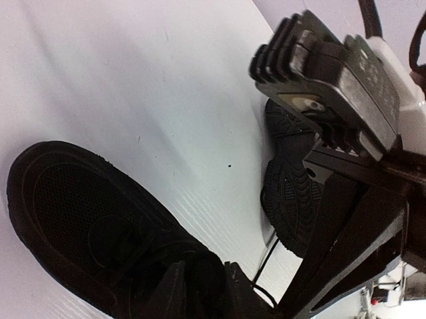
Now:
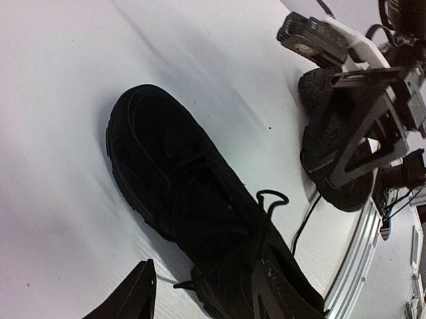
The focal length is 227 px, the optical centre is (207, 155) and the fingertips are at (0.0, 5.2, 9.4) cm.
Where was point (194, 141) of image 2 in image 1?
[129, 225]
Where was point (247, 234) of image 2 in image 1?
out of view
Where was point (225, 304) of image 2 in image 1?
out of view
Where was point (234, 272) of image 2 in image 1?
out of view
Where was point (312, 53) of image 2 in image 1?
[327, 120]
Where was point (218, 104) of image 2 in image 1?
[169, 139]
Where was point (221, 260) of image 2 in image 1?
out of view
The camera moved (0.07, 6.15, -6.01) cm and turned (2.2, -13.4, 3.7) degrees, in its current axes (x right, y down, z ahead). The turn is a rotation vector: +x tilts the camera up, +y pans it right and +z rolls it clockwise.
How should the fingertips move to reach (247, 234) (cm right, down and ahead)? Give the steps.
Match in image 1: out of view, so can't triangulate
Depth ≈ 15.8 cm
Right of the camera ≈ 3.0 cm
Down from the camera ≈ 5.8 cm
From the fingertips = (right, down, depth) − fingertips = (3.0, 5.8, 15.8) − (0.0, 5.2, 9.4) = (3.0, 0.6, 6.4) cm
Between the fingers? no
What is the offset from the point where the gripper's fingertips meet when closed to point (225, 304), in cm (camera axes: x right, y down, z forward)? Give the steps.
Match in image 1: out of view, so can't triangulate
Depth ≈ 16.7 cm
Right of the camera ≈ 1.6 cm
Down from the camera ≈ 13.0 cm
From the fingertips = (right, down, depth) − fingertips = (1.6, 13.0, 16.7) − (0.0, 5.2, 9.4) = (1.6, 7.8, 7.3) cm
Between the fingers? no
